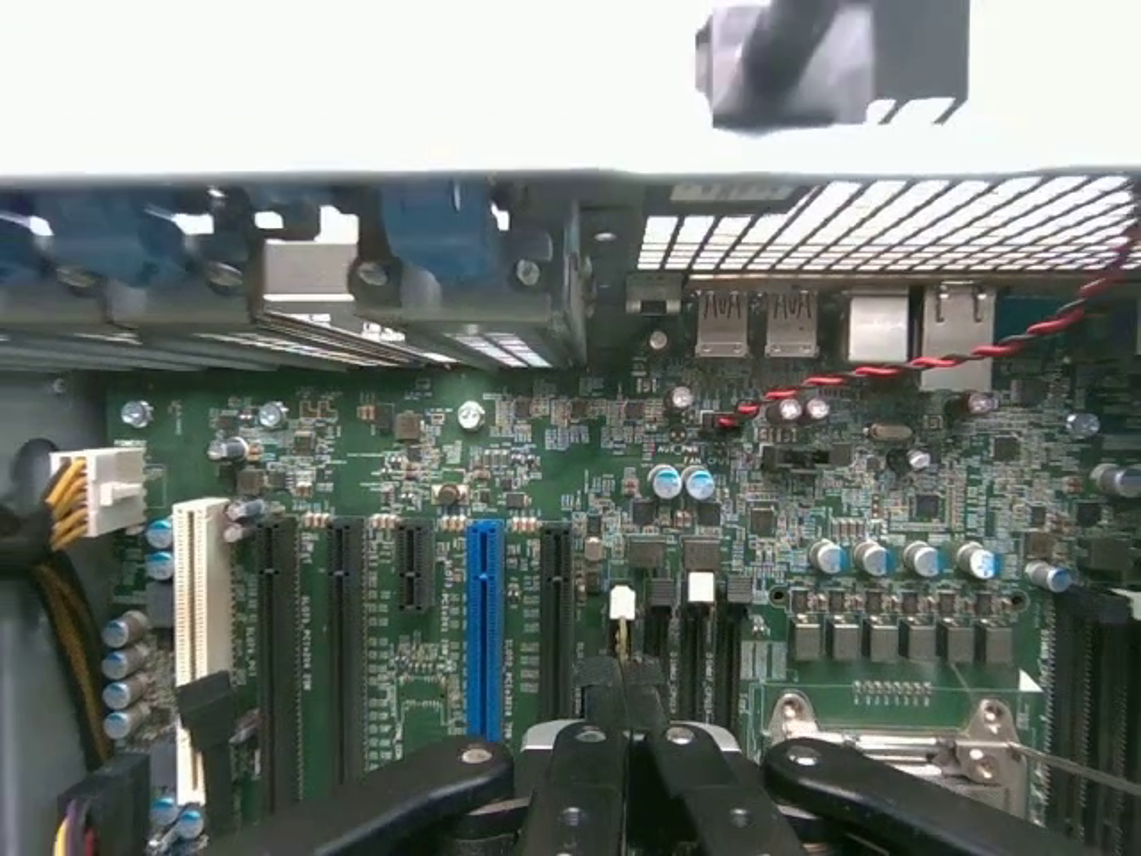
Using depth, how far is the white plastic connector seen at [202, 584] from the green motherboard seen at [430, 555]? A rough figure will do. About 64 millimetres apart.
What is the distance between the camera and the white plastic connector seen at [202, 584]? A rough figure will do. Depth: 195 millimetres.
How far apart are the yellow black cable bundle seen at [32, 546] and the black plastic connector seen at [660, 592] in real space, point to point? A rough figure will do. Somewhere around 151 millimetres.
